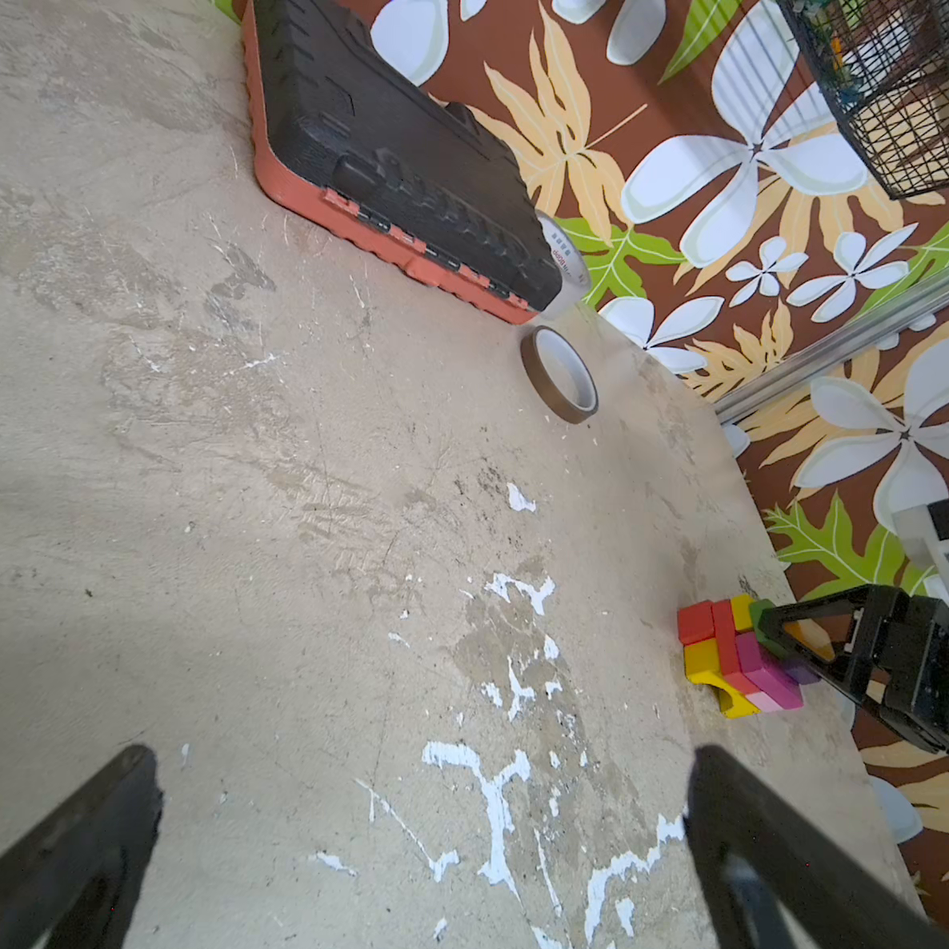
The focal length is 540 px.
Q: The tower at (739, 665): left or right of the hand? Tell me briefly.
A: The lateral correction needed for the tower at (739, 665) is to the right.
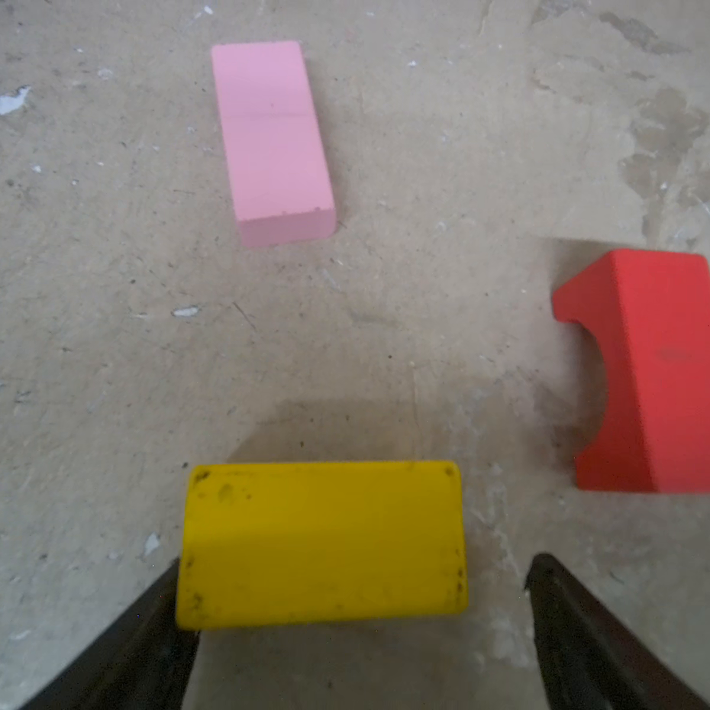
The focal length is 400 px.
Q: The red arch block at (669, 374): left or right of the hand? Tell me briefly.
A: The lateral correction needed for the red arch block at (669, 374) is to the right.
